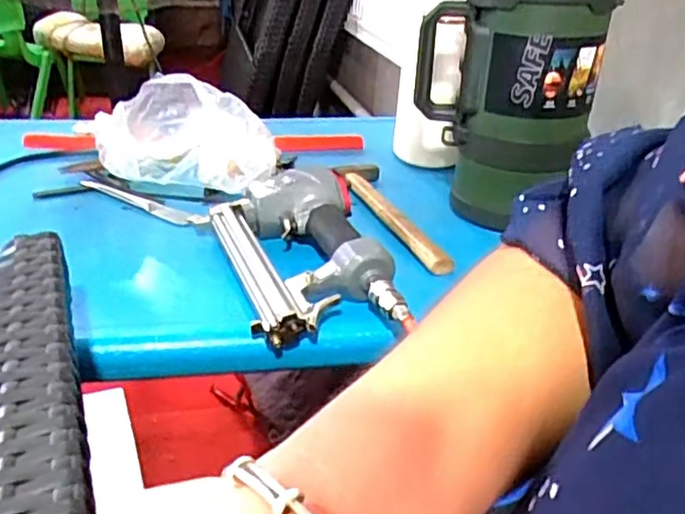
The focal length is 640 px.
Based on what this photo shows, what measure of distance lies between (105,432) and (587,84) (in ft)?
2.88

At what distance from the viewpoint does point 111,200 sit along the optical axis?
761 millimetres

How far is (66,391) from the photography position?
347 mm

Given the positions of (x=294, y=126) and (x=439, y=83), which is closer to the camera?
(x=439, y=83)

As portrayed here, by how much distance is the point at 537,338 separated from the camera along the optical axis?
25.4 cm

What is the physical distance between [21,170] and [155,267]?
311mm

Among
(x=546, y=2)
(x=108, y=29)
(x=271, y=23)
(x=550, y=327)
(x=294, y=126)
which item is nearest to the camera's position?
(x=550, y=327)

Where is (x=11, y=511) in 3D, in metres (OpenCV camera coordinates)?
(-0.149, 0.115, 0.281)

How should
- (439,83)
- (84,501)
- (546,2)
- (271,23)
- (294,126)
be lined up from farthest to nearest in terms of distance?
(271,23)
(294,126)
(439,83)
(546,2)
(84,501)

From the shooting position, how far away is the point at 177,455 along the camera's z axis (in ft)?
3.53

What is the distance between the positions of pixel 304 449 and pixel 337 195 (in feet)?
1.70

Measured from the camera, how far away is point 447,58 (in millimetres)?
851

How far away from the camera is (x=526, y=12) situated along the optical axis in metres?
0.64

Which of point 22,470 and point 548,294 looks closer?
point 548,294

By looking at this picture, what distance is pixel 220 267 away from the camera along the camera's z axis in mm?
652

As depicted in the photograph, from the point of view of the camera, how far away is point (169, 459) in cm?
106.5

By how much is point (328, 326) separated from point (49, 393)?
0.893ft

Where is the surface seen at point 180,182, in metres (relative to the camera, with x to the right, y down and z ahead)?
(-0.201, -0.092, 0.779)

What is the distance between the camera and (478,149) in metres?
0.73

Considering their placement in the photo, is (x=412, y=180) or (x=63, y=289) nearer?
(x=63, y=289)

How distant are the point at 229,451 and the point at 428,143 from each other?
0.64 meters

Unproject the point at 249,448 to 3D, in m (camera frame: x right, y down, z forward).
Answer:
(-0.170, 0.351, 1.157)

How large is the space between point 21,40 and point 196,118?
207.9cm
